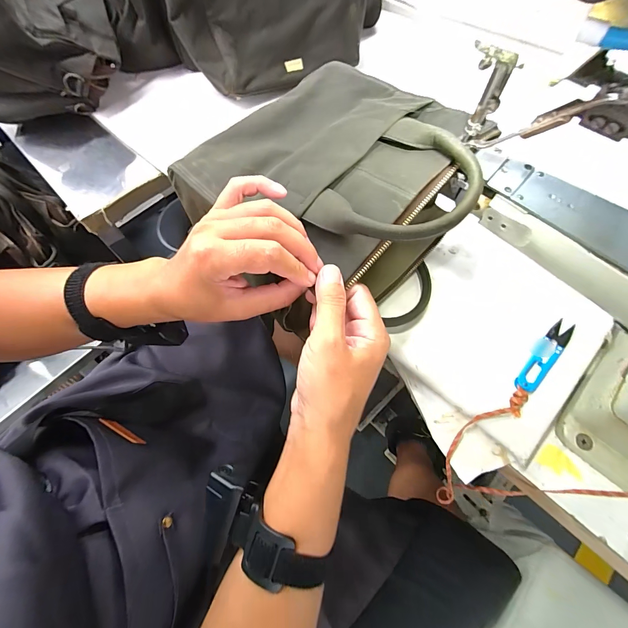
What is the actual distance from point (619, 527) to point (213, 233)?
0.438 m

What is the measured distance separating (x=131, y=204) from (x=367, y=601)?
1.988ft

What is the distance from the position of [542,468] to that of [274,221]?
346mm

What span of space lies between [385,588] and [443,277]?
0.372 meters

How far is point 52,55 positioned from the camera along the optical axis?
0.441 m

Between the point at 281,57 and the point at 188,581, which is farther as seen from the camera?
the point at 281,57

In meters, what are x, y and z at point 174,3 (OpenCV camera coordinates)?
(-0.187, -0.417, 0.430)

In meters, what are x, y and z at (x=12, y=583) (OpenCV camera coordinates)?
(-0.169, 0.151, 0.180)

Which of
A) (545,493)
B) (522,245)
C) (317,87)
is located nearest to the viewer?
(522,245)

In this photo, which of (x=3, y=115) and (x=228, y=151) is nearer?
(x=228, y=151)

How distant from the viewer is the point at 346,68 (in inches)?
13.80

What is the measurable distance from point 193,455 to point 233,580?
18.1 cm

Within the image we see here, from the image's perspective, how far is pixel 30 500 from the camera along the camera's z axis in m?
0.222

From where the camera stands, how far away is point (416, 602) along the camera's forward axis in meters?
0.371

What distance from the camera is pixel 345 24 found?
503mm

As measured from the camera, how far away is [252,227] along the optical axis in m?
0.228

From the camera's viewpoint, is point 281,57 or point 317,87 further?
point 281,57

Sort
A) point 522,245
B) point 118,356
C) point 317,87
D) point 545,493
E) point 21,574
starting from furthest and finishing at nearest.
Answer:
point 118,356, point 317,87, point 545,493, point 522,245, point 21,574

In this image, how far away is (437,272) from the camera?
38.6 centimetres

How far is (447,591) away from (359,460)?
58.3 centimetres

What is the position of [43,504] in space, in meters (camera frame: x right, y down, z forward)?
(-0.192, 0.135, 0.227)

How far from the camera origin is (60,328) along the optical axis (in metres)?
0.295

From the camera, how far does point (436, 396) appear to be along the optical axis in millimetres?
345
